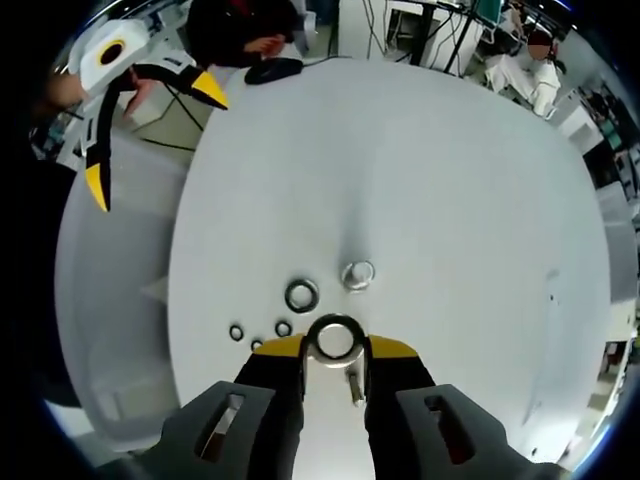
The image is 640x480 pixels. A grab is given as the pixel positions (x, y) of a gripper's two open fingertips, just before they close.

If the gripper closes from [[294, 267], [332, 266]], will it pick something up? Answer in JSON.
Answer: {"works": false, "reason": "misses"}

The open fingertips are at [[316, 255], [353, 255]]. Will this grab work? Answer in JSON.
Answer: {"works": false, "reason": "finger_hits_object"}

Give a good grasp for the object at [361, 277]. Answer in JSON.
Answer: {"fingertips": [[345, 257], [368, 295]]}

